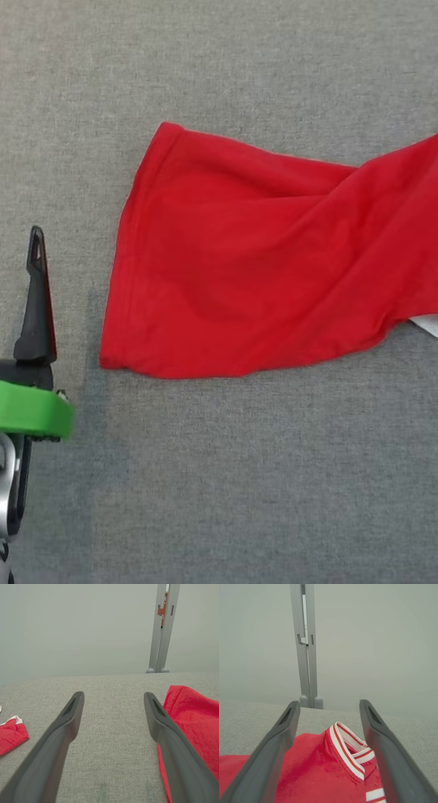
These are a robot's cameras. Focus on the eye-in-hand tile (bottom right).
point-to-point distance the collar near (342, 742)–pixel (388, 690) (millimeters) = 439
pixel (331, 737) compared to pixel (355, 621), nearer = pixel (331, 737)
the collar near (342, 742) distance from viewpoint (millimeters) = 217
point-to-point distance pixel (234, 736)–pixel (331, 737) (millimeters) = 186
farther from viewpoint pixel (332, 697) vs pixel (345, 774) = pixel (332, 697)
